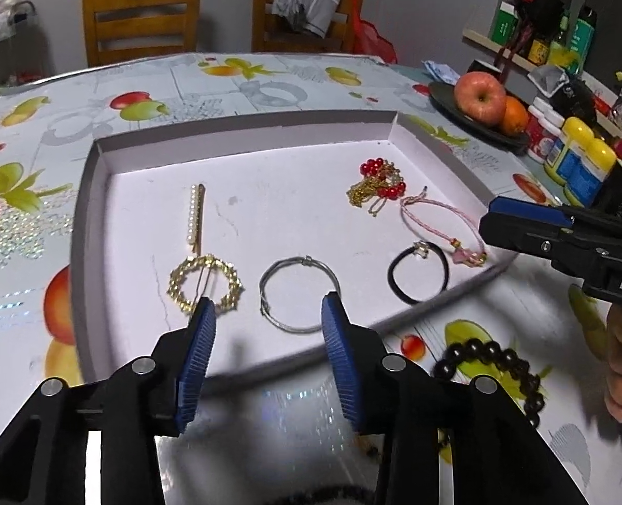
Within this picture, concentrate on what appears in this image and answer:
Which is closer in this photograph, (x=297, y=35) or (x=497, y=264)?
(x=497, y=264)

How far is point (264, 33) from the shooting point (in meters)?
0.94

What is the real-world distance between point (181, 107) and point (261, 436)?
0.33m

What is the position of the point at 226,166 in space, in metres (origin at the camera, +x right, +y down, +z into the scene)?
(-0.068, -0.070, 0.247)

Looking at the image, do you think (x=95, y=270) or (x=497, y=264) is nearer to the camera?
(x=95, y=270)

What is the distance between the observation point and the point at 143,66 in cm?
38.3

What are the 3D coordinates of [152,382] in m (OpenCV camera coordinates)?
(-0.040, 0.035, 0.071)

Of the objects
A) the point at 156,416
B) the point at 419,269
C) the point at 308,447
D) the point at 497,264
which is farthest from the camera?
the point at 419,269

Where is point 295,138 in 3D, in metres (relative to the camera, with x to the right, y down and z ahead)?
(-0.012, -0.103, 0.276)

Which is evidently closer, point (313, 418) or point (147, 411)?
point (147, 411)

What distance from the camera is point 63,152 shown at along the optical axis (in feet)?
0.74

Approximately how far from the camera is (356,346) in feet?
0.31

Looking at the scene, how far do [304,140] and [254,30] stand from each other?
95.4 centimetres

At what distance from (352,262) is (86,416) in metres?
0.17

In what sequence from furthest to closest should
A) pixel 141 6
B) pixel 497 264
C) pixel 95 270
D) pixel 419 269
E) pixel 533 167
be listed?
1. pixel 141 6
2. pixel 533 167
3. pixel 419 269
4. pixel 497 264
5. pixel 95 270

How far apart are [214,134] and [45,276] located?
17.0 centimetres

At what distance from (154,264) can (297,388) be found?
4.26 inches

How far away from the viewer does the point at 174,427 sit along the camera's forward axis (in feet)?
0.21

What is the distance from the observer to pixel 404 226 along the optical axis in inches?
9.56

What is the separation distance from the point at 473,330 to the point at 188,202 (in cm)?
21.8

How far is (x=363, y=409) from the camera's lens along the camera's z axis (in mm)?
72

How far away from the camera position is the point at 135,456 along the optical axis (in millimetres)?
48

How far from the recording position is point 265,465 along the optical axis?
12.1cm
